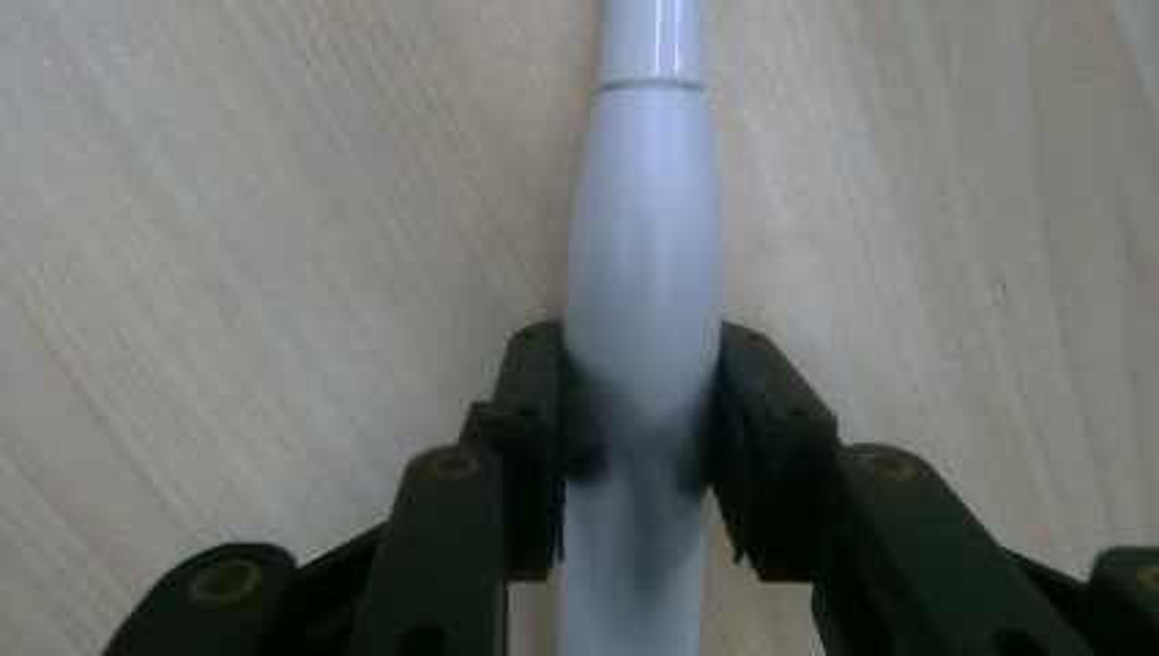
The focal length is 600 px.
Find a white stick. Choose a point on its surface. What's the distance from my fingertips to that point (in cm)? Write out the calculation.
Where the fingertips would meet: pixel (625, 362), depth ~ 11.2 cm
White stick: pixel (641, 315), depth ~ 7.8 cm
Forward = object depth - fingertip depth = 7.8 - 11.2 = -3.4 cm
Right of the fingertips ~ -0.1 cm
Down from the fingertips ~ -0.8 cm
Distance = sqrt(forward**2 + right**2 + down**2) = sqrt((-3.4)**2 + (-0.1)**2 + (-0.8)**2) = 3.5 cm
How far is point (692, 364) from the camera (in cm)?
8.0
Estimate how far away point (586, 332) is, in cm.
8.1
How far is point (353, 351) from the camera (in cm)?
11.2
